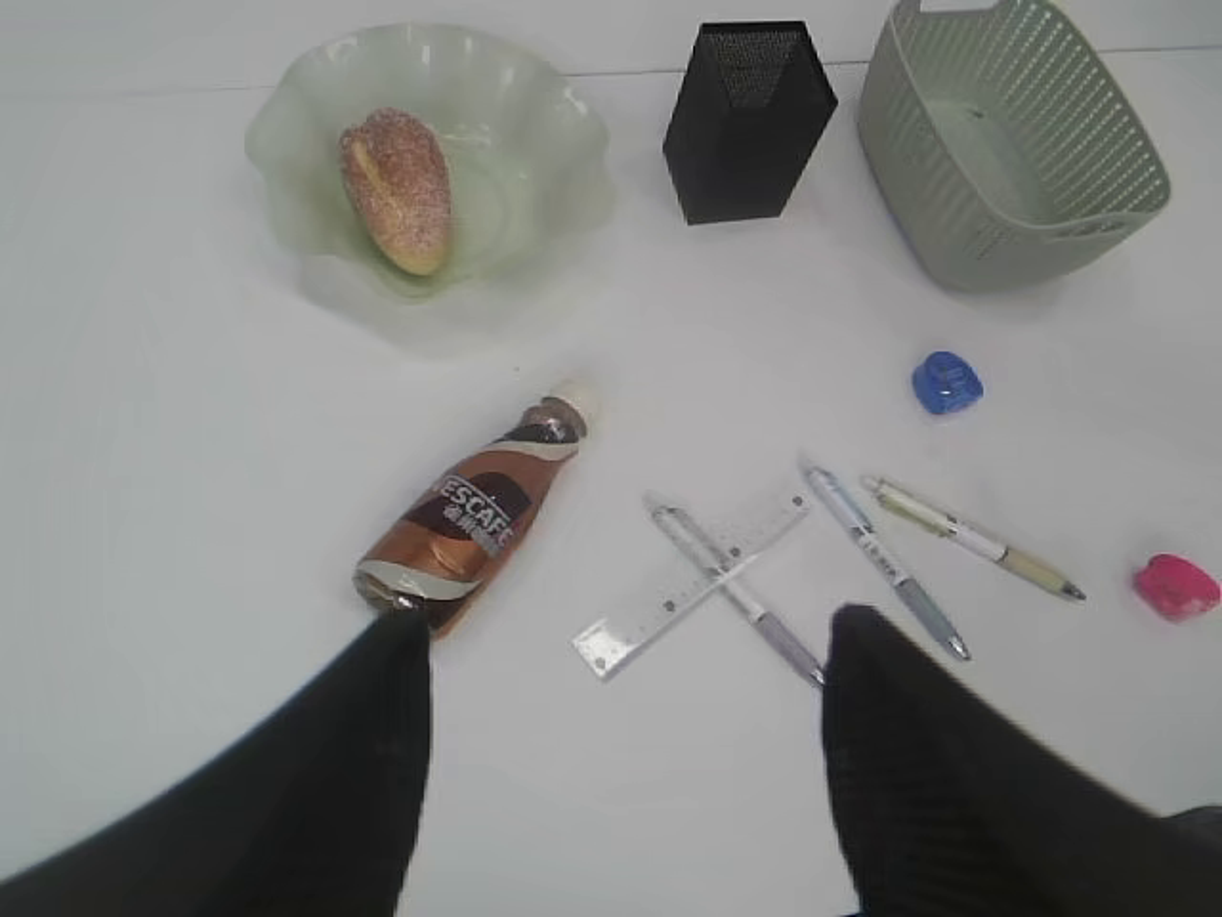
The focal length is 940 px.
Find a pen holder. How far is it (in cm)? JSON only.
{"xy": [722, 161], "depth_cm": 59.7}
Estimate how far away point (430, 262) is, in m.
0.568
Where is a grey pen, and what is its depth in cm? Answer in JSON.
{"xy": [821, 478], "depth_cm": 57.4}
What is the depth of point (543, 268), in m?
0.613
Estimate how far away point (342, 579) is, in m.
0.504
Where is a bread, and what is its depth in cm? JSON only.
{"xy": [396, 180], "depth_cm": 55.2}
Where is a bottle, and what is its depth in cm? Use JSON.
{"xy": [451, 543], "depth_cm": 46.3}
